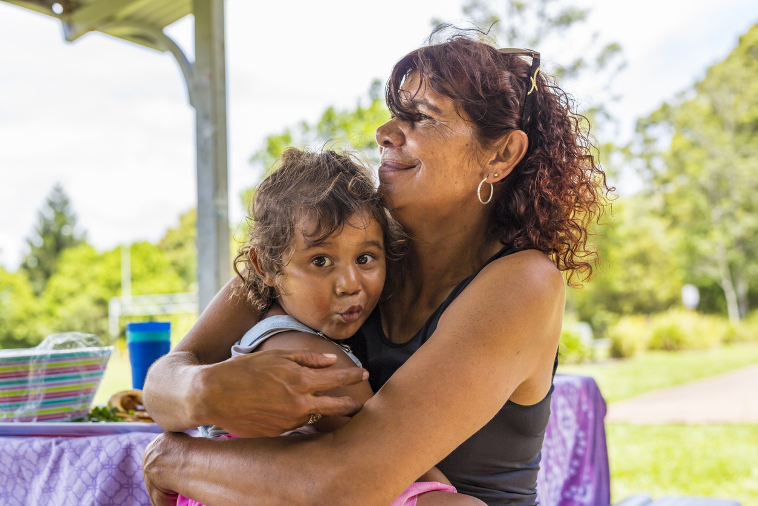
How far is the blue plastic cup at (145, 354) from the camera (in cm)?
204.5
